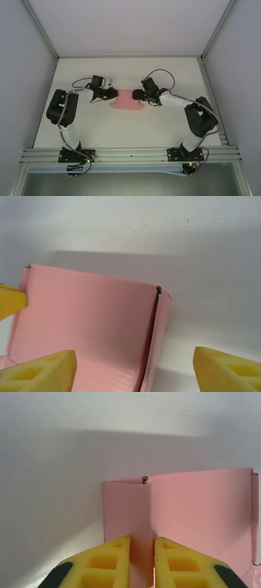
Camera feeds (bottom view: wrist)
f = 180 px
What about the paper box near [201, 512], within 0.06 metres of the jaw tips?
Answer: Yes
